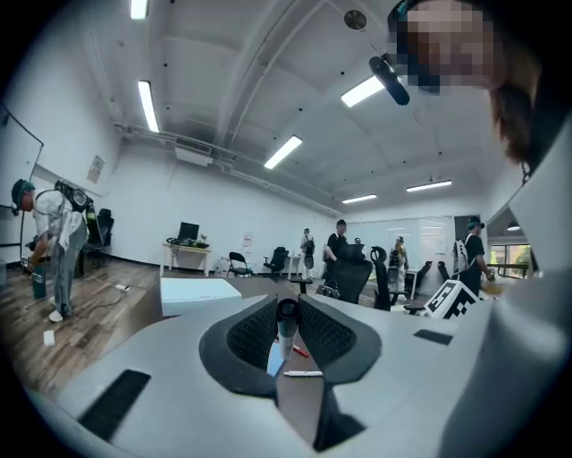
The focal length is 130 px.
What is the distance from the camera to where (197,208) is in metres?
3.21

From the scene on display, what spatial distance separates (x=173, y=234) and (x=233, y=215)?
1.69 m

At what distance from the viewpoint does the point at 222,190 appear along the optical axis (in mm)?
3623

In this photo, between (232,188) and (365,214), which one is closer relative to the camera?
(232,188)

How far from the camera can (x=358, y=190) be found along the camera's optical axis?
5.24 metres

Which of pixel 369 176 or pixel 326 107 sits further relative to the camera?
pixel 369 176

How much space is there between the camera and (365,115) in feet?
6.81

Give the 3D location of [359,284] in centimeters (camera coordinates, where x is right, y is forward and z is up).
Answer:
(58.6, 97.2, -44.9)

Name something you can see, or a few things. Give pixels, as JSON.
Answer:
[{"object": "pen", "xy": [284, 330]}]

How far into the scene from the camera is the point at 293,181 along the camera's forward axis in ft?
15.15

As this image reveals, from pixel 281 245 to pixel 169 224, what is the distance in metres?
3.36

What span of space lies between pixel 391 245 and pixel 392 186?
2.31 m

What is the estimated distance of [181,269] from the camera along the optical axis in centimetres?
273.3

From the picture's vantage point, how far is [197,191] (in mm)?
3235

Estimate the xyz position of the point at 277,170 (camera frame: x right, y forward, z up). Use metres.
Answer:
(-0.300, 3.957, 1.793)

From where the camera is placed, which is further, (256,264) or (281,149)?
(256,264)

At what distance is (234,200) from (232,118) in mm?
2172

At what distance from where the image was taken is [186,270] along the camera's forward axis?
2794 mm
